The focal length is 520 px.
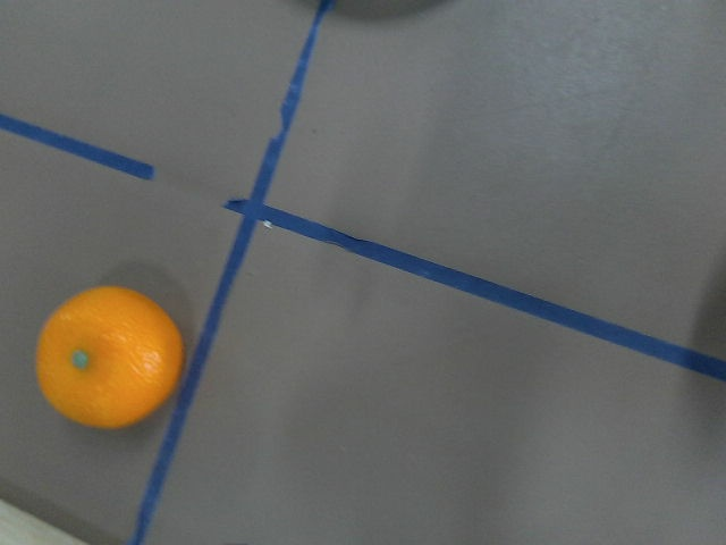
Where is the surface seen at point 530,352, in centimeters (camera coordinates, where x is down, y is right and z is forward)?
(4.5, 9.1, 28.9)

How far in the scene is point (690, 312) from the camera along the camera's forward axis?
277 millimetres

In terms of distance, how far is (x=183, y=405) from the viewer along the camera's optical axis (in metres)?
0.321

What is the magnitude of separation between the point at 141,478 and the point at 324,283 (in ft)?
0.544

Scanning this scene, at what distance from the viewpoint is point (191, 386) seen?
321mm

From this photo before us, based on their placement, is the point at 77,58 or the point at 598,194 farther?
the point at 77,58

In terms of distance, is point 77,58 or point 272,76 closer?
point 272,76

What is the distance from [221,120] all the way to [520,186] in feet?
0.613

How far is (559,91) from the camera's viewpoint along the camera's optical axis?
0.297 meters

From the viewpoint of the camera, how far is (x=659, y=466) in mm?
274

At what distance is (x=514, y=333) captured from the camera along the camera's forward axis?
0.956 feet

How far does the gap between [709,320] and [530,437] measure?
0.112 metres

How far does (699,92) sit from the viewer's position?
0.284 m

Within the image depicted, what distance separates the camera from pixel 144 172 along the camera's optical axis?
0.337 m

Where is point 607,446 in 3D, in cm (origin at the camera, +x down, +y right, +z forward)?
(9.4, 12.9, 27.9)

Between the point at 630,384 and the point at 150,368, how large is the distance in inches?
10.13

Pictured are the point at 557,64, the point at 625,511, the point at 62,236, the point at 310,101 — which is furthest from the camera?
the point at 62,236

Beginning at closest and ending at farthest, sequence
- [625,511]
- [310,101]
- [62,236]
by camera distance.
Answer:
1. [625,511]
2. [310,101]
3. [62,236]

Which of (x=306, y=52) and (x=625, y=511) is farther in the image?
(x=306, y=52)

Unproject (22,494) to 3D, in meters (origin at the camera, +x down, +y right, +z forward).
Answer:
(0.143, -0.220, 0.335)

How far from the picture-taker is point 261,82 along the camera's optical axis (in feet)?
1.075

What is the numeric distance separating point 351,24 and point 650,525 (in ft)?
1.076

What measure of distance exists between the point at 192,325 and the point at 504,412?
19.2 cm
